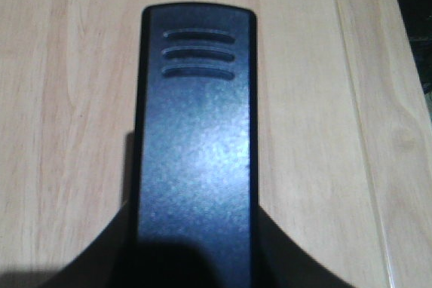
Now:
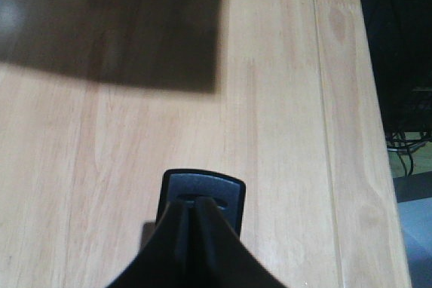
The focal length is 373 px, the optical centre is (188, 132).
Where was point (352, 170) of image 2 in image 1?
[379, 88]
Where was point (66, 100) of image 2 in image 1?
[27, 24]
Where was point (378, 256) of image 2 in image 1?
[417, 184]
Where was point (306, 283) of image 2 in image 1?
[336, 220]
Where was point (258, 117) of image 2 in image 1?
[265, 34]
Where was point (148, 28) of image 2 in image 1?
out of view
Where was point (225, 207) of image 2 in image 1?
moved
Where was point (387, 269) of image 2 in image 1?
[429, 198]
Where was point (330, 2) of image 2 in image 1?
out of view
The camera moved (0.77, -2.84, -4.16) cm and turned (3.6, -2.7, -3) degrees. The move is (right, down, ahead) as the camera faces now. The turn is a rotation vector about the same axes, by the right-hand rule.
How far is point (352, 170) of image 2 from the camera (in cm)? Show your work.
In image 1: (379, 88)
Lens distortion: small
Corrected for the turn = (379, 88) rotated by (-3.6, 2.7, 3) degrees = (402, 121)
Parallax in x = 402 - 352 = 50 px
Pixels from centre = 402 - 188 = 214 px
Depth = (focal length × move right - pixels from centre × move ahead) / parallax = (373 × 0.77 - 214 × (-4.16)) / 50 = (287.21 - (-890.24)) / 50 = 1177.45 / 50 = 23.5 cm
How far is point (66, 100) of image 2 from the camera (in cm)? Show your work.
In image 1: (27, 24)
Lens distortion: small
Corrected for the turn = (27, 24) rotated by (-3.6, 2.7, 3) degrees = (55, 43)
Parallax in y = 43 - 100 = -57 px
Pixels from centre = 43 - 132 = -89 px
Depth = (focal length × move down - pixels from centre × move ahead) / parallax = (373 × (-2.84) - (-89) × (-4.16)) / (-57) = (-1059.32 - 370.24) / (-57) = -1429.56 / (-57) = 25.1 cm
